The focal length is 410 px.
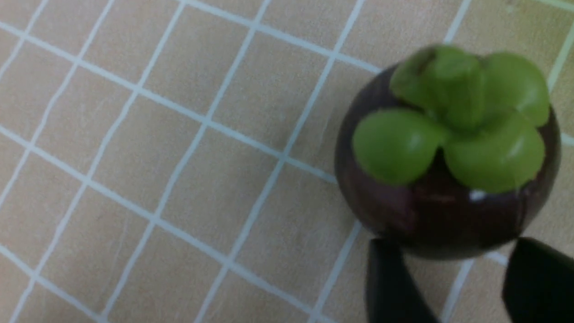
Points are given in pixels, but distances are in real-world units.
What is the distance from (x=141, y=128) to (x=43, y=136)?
55 millimetres

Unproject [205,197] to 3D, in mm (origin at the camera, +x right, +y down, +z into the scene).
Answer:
(-35, 15, 176)

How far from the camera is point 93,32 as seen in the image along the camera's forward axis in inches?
8.42

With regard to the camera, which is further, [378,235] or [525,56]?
[525,56]

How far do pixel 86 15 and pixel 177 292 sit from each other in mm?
150

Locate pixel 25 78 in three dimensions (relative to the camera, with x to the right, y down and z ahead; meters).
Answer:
(-0.137, -0.043, 0.219)

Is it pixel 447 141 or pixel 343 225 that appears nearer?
pixel 447 141

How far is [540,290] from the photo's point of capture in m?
0.096

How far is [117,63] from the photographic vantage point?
0.205m

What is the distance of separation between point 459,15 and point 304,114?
72 millimetres

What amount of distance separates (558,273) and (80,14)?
0.235 metres

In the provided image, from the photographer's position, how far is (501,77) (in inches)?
3.93

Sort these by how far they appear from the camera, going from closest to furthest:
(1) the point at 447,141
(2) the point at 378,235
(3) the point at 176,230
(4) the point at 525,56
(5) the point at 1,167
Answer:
(1) the point at 447,141
(2) the point at 378,235
(4) the point at 525,56
(3) the point at 176,230
(5) the point at 1,167

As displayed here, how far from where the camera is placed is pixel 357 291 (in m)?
0.151

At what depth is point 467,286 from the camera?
0.142 metres

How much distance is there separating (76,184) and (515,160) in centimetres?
18.2

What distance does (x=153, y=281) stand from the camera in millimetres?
174

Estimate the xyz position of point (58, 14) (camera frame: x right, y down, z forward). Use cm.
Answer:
(-12.2, -7.8, 22.3)

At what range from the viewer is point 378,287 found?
9.3cm

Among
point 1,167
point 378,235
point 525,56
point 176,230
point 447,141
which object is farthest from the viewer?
point 1,167

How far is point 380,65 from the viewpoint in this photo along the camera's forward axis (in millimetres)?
168

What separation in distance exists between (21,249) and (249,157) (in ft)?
0.389

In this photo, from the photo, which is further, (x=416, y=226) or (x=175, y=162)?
(x=175, y=162)
